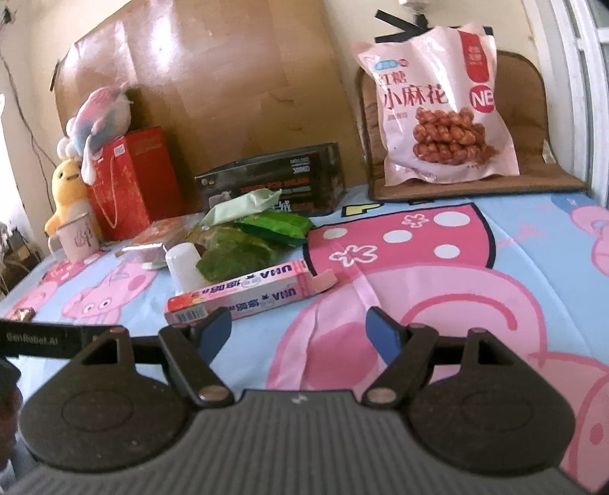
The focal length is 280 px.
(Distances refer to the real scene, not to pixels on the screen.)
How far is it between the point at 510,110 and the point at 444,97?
178mm

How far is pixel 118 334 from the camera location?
0.08m

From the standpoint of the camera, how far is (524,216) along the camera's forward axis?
227mm

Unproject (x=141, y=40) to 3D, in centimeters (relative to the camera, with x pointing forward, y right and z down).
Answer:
(41.5, -33.3, -43.8)

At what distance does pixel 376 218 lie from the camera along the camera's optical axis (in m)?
0.31

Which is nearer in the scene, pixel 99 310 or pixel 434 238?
pixel 434 238

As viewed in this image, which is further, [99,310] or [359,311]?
[99,310]

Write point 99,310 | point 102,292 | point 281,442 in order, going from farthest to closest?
point 102,292 > point 99,310 > point 281,442

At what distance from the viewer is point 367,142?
449 millimetres

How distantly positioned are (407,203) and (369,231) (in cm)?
8.6

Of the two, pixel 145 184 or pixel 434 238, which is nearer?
pixel 434 238

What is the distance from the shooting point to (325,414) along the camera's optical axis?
0.167ft

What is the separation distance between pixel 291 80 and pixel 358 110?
0.403 ft

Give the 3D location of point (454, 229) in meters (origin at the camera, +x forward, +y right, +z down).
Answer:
(0.243, 0.150, -0.016)

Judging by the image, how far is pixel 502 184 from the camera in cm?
29.4

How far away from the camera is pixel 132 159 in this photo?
1.365ft

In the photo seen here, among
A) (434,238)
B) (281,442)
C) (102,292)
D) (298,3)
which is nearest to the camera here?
(281,442)

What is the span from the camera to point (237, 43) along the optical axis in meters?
0.40

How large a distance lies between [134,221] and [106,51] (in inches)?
17.07

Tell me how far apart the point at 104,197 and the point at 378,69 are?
555 mm

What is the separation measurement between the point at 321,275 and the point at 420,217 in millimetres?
144

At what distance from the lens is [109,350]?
71 millimetres

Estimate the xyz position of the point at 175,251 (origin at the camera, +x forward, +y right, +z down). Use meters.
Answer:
(0.240, -0.111, 0.004)
